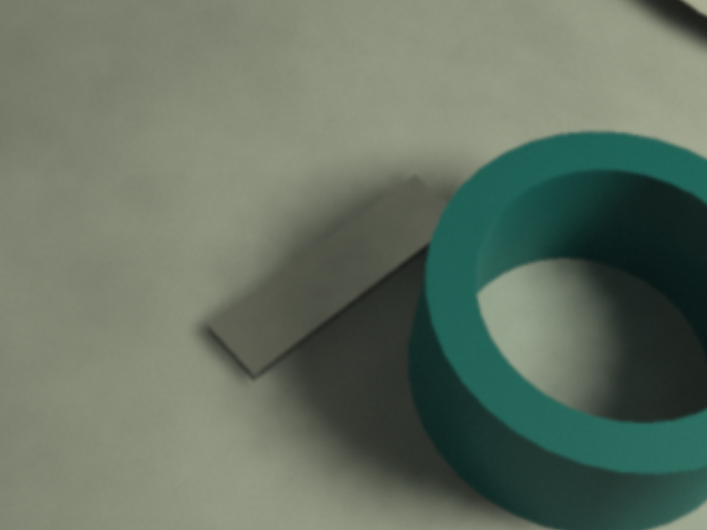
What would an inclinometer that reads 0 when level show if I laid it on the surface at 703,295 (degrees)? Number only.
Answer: 90
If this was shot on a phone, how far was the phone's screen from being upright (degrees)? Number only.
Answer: 59
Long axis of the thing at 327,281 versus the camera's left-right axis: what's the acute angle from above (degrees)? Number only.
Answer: 42
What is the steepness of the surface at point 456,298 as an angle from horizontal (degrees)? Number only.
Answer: 0
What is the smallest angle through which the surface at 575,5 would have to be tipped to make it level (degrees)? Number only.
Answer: 0
